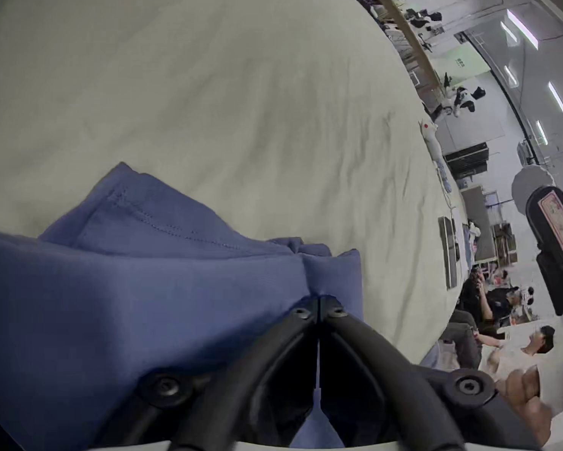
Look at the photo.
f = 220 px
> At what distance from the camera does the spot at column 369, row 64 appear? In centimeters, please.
roughly 30.5 cm
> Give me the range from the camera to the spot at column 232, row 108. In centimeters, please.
roughly 11.4 cm
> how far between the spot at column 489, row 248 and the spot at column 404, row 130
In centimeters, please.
roughly 334.3 cm
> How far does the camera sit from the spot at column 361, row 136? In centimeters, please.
roughly 21.1 cm
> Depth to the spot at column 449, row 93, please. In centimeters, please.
roughly 254.6 cm
